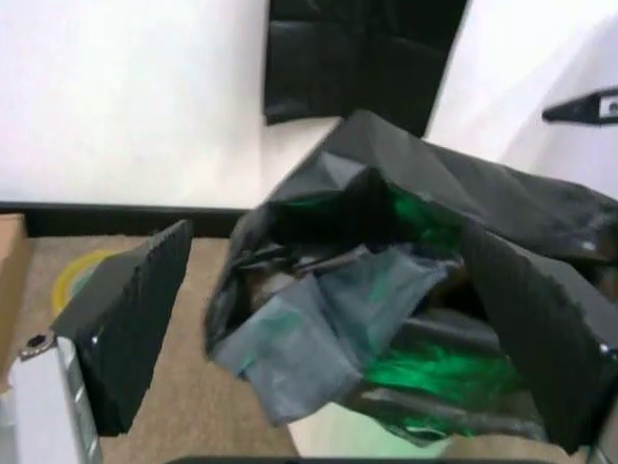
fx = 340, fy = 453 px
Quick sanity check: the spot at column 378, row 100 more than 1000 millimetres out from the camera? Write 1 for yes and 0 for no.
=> 0
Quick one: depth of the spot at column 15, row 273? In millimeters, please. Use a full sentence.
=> From the lens, the spot at column 15, row 273 is about 472 millimetres away.
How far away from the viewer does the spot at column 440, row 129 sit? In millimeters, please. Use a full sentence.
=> The camera's distance to the spot at column 440, row 129 comes out to 671 millimetres.
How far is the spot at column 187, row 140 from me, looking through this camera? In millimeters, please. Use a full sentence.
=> The camera is separated from the spot at column 187, row 140 by 552 millimetres.
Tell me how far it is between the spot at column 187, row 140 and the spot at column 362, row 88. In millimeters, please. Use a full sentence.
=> The spot at column 187, row 140 and the spot at column 362, row 88 are 295 millimetres apart.
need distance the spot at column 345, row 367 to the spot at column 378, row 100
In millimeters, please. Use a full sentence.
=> As the crow flies, the spot at column 345, row 367 to the spot at column 378, row 100 is 447 millimetres.
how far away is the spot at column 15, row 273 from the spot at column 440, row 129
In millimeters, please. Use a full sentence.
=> The Euclidean distance from the spot at column 440, row 129 to the spot at column 15, row 273 measures 735 millimetres.
